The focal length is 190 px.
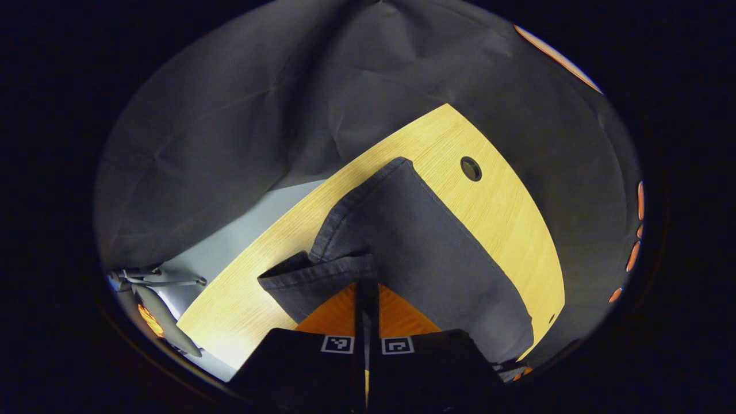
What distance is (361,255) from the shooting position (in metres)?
0.216

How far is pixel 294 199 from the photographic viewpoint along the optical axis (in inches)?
36.88

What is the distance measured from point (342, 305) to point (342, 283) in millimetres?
79

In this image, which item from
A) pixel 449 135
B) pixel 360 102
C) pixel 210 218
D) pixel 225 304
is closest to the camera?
pixel 225 304

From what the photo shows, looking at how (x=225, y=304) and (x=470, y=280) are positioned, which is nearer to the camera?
(x=225, y=304)

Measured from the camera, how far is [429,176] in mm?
282

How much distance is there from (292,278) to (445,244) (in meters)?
0.214

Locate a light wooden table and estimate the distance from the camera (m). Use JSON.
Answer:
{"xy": [506, 213], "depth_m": 0.308}

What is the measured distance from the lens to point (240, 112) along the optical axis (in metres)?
0.345

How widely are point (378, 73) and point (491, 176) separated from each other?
1.461ft

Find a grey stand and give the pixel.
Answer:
(158, 287)

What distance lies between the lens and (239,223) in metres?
0.856

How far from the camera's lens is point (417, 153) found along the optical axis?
287 mm

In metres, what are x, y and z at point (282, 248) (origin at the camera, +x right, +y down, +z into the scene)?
(-0.104, 0.052, 0.205)

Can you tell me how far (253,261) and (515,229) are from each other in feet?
1.580

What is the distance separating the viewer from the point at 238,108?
0.327m

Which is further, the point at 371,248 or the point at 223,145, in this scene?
the point at 223,145

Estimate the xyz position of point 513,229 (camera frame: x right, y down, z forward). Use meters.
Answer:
(0.317, 0.045, 0.304)

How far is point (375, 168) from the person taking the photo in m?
0.261
